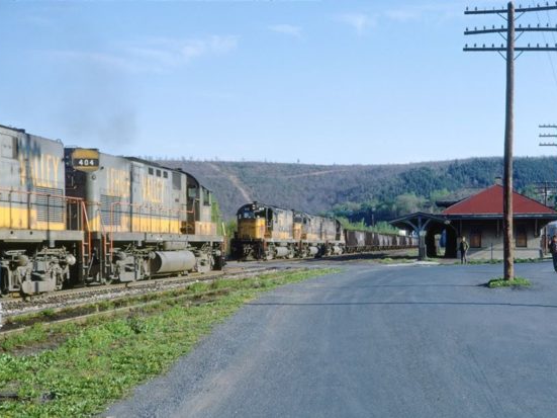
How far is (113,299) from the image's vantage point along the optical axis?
1769cm

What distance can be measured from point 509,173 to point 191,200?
1260 centimetres

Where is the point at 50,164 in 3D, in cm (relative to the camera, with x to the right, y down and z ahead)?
(-622, -121, 1914)

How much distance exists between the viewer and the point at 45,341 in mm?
11040

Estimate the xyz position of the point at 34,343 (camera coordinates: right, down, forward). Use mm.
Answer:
(-3750, 2070, 10820)

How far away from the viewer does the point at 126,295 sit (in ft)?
62.0

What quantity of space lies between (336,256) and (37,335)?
159 feet

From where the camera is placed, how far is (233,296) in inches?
743

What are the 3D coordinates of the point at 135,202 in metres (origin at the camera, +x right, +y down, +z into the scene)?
(-4.87, -0.21, 24.07)

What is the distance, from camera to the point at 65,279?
20.1m

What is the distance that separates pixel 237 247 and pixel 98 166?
87.9 ft

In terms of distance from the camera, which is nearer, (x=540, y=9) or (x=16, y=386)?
(x=16, y=386)

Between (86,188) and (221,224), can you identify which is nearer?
(86,188)

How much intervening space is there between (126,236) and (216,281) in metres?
3.27

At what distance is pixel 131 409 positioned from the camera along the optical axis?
6.98m

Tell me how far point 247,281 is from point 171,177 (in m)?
5.67

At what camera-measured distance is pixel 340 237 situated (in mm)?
69349

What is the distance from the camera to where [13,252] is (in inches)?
664

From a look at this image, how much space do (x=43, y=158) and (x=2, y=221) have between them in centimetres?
261

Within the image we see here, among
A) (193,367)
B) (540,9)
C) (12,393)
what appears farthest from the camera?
(540,9)

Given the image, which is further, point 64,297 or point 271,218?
point 271,218

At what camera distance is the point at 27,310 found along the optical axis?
48.9 feet

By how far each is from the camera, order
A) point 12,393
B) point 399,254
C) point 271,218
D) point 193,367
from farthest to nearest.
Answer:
point 399,254
point 271,218
point 193,367
point 12,393
